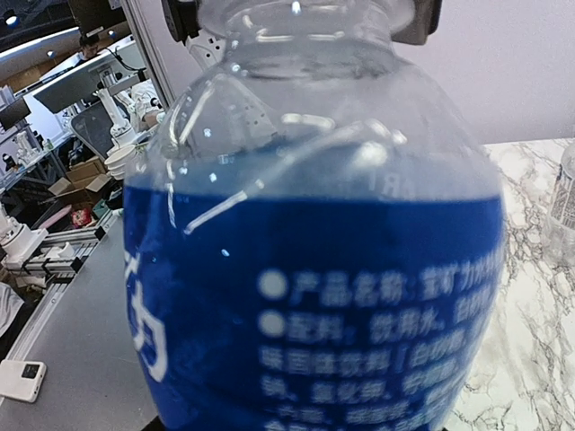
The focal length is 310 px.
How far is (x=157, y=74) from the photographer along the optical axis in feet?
2.078

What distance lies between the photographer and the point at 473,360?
256mm

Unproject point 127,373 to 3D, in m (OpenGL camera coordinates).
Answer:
(-0.214, -0.225, -0.358)

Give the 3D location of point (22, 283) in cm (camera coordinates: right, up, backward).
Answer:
(-77.7, -21.2, -69.7)

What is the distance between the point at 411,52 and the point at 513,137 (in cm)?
33.0

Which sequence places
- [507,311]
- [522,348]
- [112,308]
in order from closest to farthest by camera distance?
[522,348] < [507,311] < [112,308]

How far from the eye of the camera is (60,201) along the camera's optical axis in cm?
241.7

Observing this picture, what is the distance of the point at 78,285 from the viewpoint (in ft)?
1.804

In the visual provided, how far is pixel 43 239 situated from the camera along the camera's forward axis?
73.9cm

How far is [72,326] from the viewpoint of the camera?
0.456 metres

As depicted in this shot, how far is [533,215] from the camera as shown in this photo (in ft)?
1.238

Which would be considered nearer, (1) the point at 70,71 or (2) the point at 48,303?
(2) the point at 48,303

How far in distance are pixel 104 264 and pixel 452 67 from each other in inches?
33.07

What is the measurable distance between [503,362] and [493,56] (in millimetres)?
590

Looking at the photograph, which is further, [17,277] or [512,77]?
[17,277]

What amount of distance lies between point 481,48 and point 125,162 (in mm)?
838

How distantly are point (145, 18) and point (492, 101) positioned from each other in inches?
31.34

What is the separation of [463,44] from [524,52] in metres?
0.161

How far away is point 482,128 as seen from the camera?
0.587 metres

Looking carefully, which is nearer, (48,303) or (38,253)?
(48,303)

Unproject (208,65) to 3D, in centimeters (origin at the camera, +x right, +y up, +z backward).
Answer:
(-10.4, 21.7, -41.2)

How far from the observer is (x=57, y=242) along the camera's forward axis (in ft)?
2.346

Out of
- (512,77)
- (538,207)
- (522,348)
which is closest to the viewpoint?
(522,348)
